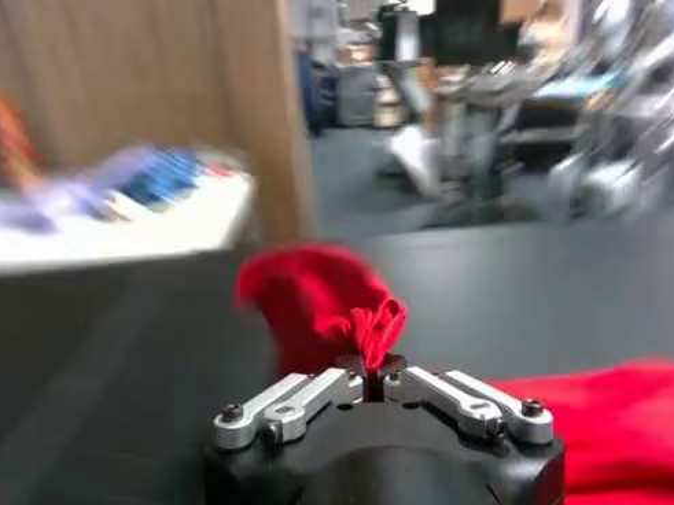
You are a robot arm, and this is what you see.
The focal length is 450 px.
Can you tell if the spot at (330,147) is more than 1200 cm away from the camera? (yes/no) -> No
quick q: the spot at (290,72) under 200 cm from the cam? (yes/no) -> Yes
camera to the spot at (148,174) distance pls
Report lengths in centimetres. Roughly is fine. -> ~83 cm
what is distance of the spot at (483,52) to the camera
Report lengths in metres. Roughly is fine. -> ~1.98 m
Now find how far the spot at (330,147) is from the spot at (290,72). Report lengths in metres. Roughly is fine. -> ~4.15 m
